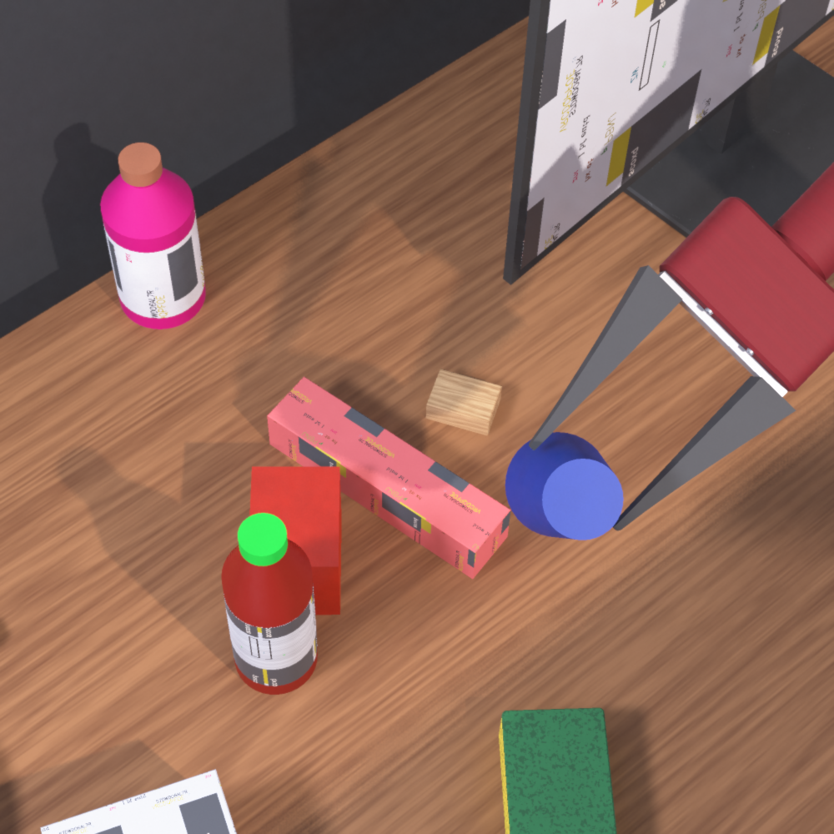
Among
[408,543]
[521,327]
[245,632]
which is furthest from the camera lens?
[521,327]

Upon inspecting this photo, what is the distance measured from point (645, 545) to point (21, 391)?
48.3 cm

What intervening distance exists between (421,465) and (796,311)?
0.337 meters

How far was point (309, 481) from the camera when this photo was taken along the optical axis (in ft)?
4.051

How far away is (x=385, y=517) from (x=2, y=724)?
0.303m

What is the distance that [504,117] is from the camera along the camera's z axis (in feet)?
4.964

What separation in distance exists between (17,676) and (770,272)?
1.902 ft

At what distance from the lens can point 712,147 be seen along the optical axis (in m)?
1.485

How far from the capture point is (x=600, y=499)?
1007 millimetres

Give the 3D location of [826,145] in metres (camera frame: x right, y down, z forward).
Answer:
(0.340, -0.226, 1.490)

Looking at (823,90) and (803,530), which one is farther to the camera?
(823,90)

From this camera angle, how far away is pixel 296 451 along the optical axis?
4.310 ft

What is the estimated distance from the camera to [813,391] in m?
1.370

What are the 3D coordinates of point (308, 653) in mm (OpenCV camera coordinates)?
(-73, 159, 1204)

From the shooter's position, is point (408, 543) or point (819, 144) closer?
point (408, 543)

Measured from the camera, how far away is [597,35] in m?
1.143

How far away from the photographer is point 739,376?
1.376 metres
